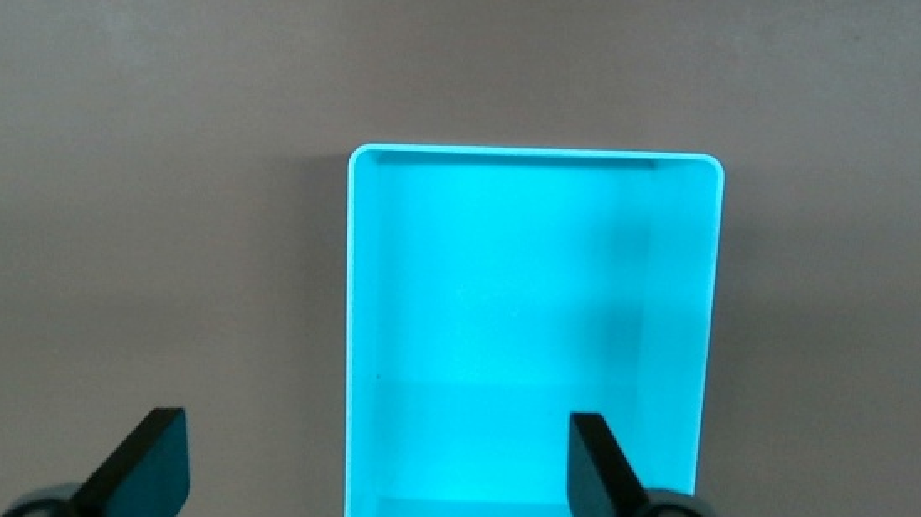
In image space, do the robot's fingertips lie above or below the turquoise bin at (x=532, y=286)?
The robot's fingertips appear below the turquoise bin at (x=532, y=286) in the image.

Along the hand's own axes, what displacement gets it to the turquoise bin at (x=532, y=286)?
It's 10.0 cm right, 6.1 cm down and 35.6 cm forward in the gripper's frame.

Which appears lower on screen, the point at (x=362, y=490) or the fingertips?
In the image, the point at (x=362, y=490) appears lower than the fingertips.

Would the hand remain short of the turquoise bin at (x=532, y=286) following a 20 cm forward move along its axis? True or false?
true

